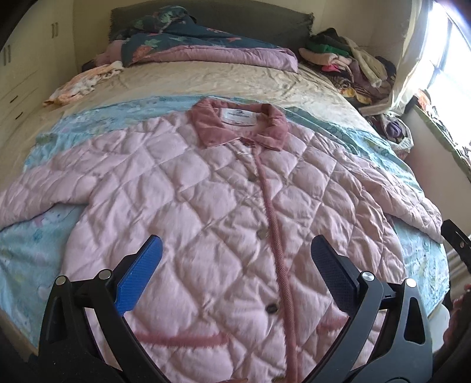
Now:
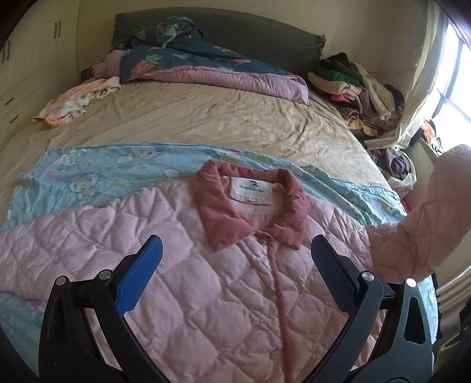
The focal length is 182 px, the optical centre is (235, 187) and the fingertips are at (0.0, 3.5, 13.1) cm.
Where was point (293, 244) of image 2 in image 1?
[275, 147]
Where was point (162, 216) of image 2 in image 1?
[164, 129]
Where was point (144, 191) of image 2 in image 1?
[150, 119]
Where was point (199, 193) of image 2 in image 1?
[194, 113]
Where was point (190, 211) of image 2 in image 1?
[186, 125]
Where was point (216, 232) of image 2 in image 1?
[207, 135]
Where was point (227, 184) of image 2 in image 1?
[217, 112]
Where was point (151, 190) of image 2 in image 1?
[156, 117]
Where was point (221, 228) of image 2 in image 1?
[211, 133]
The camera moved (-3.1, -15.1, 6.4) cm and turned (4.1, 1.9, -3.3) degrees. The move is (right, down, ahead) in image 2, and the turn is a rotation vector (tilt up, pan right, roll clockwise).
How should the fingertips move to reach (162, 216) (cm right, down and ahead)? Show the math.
Same point in image 1: (164, 129)
Lens distortion: too large to triangulate
Estimated depth ≈ 28.4 cm
Right of the camera ≈ -12.2 cm
Down from the camera ≈ 4.7 cm
Offset = (right, down, depth) − fingertips = (-12.2, 4.7, 28.4) − (0.0, 3.5, 13.1) = (-12.2, 1.2, 15.3) cm
Between the fingers? no
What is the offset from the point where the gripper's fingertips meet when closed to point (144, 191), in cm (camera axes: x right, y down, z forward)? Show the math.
Same point in image 1: (150, 119)
Lens distortion: too large to triangulate
Estimated depth ≈ 30.6 cm
Right of the camera ≈ -16.9 cm
Down from the camera ≈ 0.8 cm
Offset = (right, down, depth) − fingertips = (-16.9, 0.8, 30.6) − (0.0, 3.5, 13.1) = (-16.9, -2.7, 17.5) cm
Between the fingers? no
